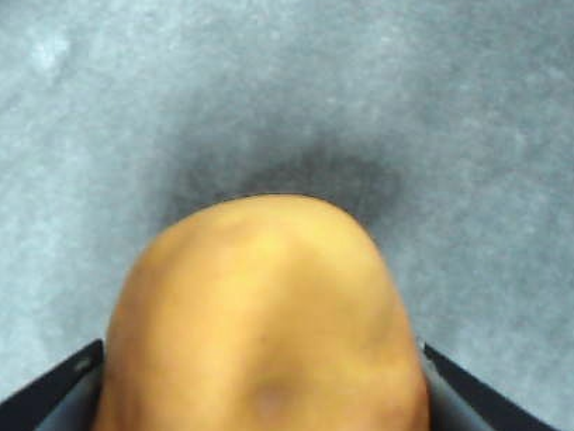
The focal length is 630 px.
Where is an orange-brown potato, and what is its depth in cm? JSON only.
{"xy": [266, 390], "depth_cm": 9.0}
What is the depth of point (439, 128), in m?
0.146
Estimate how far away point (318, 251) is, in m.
0.101
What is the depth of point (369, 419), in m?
0.094
